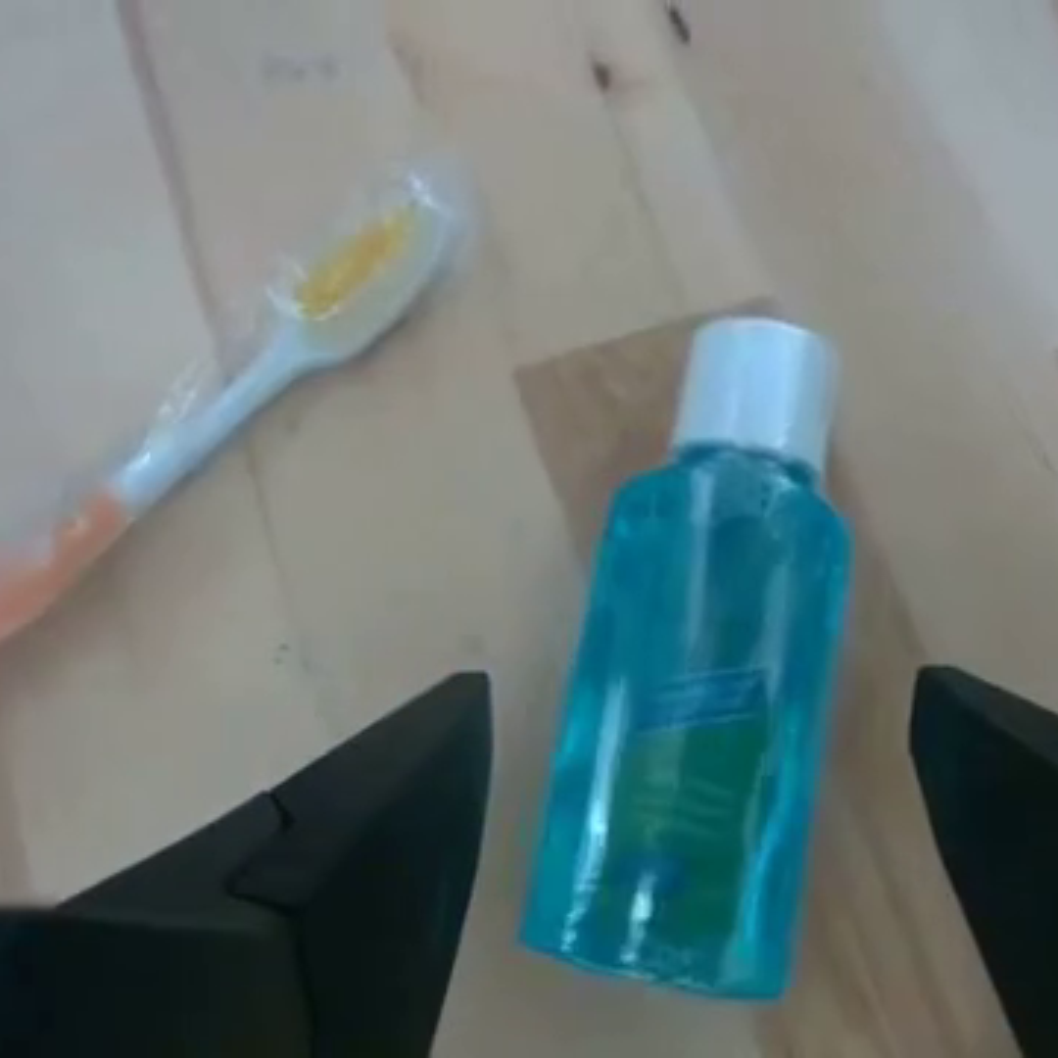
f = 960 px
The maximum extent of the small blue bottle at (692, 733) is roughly 88 millimeters.
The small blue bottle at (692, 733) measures 35 millimeters across.
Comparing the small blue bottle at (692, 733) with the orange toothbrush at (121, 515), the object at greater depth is the orange toothbrush.
